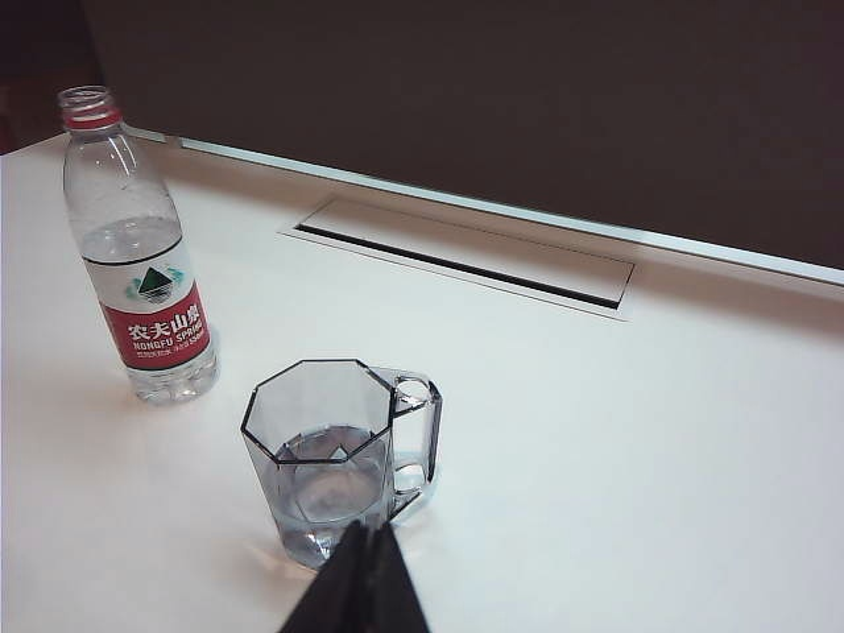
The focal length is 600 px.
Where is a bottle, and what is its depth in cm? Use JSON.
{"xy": [139, 249], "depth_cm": 39.0}
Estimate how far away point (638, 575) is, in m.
0.354
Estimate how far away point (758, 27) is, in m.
0.509
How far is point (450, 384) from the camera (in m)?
0.488
